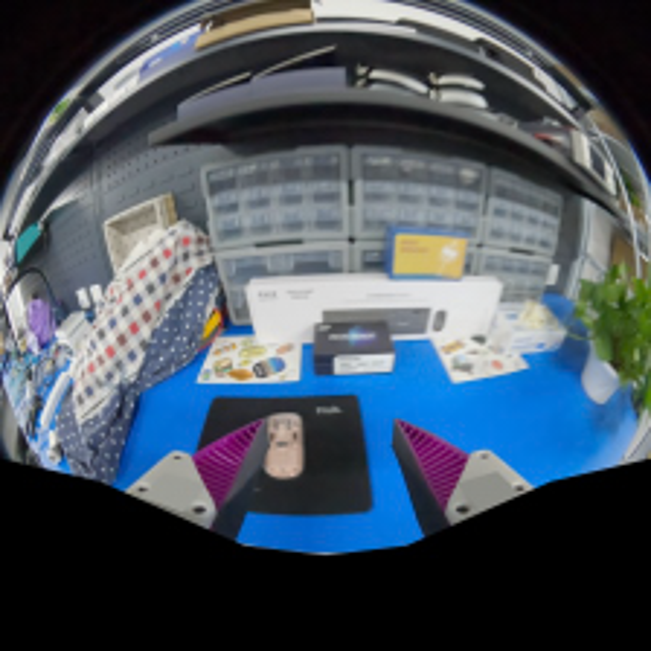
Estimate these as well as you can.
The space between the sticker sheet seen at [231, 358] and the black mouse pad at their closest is 43 millimeters.
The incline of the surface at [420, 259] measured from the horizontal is 89°.
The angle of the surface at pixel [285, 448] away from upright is 89°.
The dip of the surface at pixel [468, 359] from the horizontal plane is 1°.
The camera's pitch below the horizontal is 35°.
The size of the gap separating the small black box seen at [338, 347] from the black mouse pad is 50 millimeters.
